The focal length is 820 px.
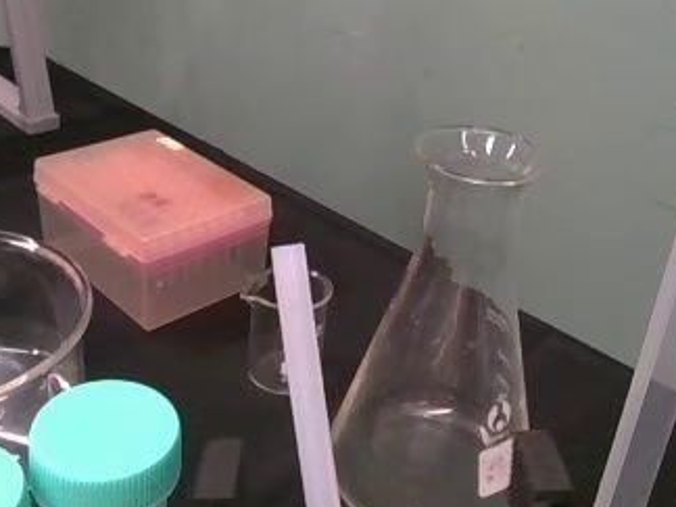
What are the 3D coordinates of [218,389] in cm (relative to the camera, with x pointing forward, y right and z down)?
(39.9, -5.7, 6.4)

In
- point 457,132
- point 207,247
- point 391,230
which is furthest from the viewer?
point 391,230

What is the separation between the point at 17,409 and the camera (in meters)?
0.208

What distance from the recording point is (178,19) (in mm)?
1065

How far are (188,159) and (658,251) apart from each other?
0.413 meters

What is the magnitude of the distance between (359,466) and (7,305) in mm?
144

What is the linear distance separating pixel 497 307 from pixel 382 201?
612 millimetres

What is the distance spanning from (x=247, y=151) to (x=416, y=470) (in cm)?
78.2

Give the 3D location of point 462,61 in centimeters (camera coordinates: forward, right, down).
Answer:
(76.1, 11.6, -18.1)

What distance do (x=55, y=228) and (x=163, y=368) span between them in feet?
0.384

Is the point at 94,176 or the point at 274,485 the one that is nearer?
the point at 274,485

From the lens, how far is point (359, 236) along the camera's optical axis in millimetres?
532

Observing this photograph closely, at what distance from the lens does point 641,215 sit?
0.684 metres

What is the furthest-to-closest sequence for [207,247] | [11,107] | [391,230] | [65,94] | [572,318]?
1. [391,230]
2. [572,318]
3. [65,94]
4. [11,107]
5. [207,247]

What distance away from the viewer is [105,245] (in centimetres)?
42.2

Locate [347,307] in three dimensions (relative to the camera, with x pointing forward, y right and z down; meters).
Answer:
(0.468, 0.005, 0.030)

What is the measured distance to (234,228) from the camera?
1.420 ft

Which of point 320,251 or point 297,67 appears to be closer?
point 320,251

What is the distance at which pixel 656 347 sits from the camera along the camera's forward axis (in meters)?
0.233

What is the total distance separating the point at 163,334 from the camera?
0.431m

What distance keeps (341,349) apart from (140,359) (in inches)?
4.01

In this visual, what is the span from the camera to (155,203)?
0.433 metres

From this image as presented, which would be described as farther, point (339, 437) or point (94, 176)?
point (94, 176)
